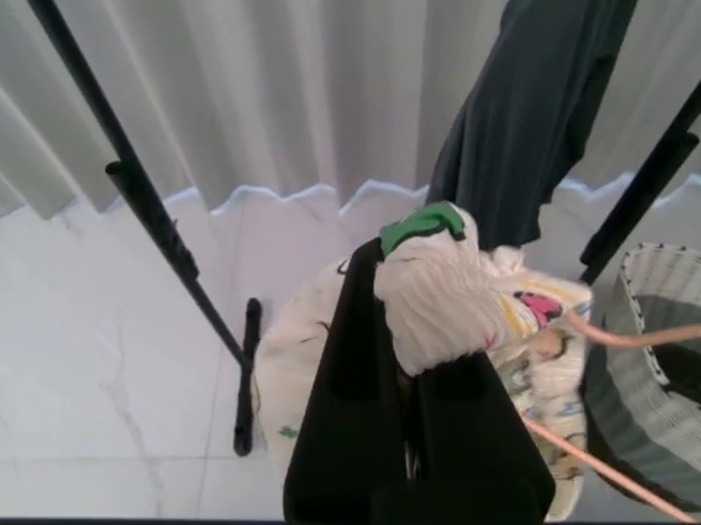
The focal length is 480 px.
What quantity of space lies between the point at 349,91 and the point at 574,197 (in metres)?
0.81

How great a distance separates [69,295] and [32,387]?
275 millimetres

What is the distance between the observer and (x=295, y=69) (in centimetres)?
117.6

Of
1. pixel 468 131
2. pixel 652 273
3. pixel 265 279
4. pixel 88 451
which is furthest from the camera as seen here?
pixel 265 279

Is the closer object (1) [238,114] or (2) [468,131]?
(2) [468,131]

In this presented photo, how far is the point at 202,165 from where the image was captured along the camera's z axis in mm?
1406

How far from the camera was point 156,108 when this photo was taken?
4.022ft

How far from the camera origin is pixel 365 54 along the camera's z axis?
44.77 inches

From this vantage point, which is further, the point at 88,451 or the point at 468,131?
the point at 88,451

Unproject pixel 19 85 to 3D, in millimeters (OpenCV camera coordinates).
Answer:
(-813, -437, 1153)

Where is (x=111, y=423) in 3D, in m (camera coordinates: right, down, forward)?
(-0.596, 0.405, 1.172)

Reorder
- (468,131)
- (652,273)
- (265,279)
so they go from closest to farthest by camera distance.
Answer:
(468,131) → (652,273) → (265,279)

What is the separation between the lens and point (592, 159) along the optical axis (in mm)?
1428

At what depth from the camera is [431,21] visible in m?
1.07

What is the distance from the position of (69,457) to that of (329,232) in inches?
35.58

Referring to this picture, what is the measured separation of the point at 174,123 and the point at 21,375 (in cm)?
78.7

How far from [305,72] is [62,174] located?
0.80 meters

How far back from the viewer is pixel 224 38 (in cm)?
109.3

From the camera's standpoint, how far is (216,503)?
3.490 ft

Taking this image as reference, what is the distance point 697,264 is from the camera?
862 millimetres

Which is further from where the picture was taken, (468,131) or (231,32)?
(231,32)

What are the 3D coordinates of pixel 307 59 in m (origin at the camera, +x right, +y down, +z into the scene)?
(-0.103, -0.492, 1.149)

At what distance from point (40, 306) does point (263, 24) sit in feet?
3.31
